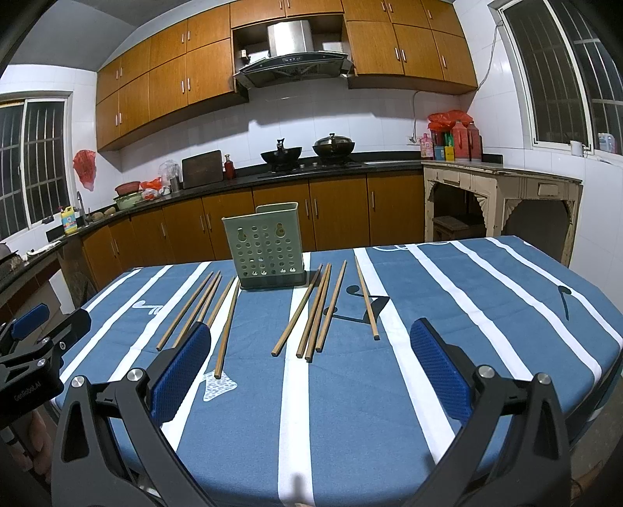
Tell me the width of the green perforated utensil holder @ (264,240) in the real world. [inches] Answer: The green perforated utensil holder @ (264,240): about 5.1 inches.
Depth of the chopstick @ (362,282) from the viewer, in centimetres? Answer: Close to 42.2 centimetres.
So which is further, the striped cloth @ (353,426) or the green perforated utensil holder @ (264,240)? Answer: The farther one is the green perforated utensil holder.
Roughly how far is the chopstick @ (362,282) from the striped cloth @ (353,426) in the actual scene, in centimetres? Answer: I get 27.2 centimetres.
